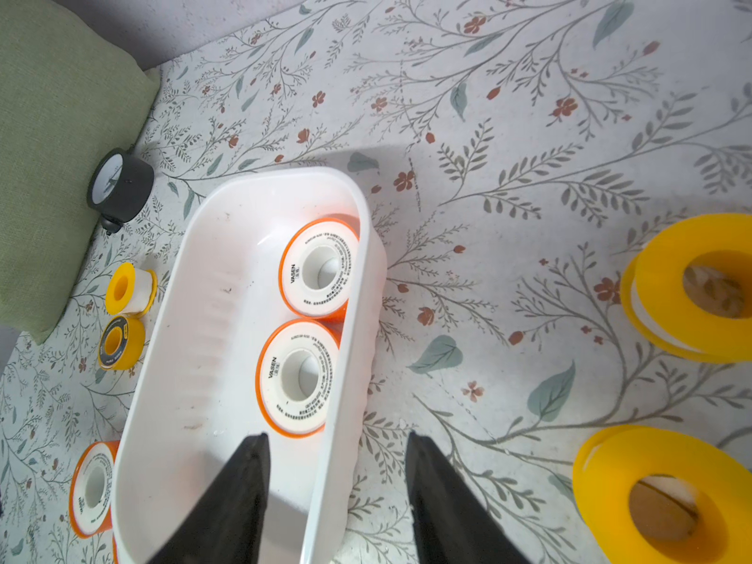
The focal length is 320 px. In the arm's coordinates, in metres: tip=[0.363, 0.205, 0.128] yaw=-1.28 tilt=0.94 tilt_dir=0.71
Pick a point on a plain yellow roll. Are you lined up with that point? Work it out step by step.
Plain yellow roll: pixel (632, 461)
Where the gripper would land if it went straight down: (430, 433)
Gap right in the image ≈ 0.087 m
Gap up in the image ≈ -0.005 m
Image right, in the arm's axes = (cos(yaw), sin(yaw)) = (cos(-1.28), sin(-1.28)) = (0.287, -0.958)
Image up, in the arm's axes = (-sin(yaw), cos(yaw)) = (0.958, 0.287)
Move = gap right × image right + gap up × image up = 0.087 × (0.287, -0.958) + (-0.005) × (0.958, 0.287) = (0.020, -0.085) m
New position = tip + move = (0.363, 0.205) + (0.020, -0.085) = (0.383, 0.120) m
Length of the move = √(0.020² + (-0.085)²) = 0.087 m
Lined up (within 0.02 m)? 0.087 ≥ 0.02, so no
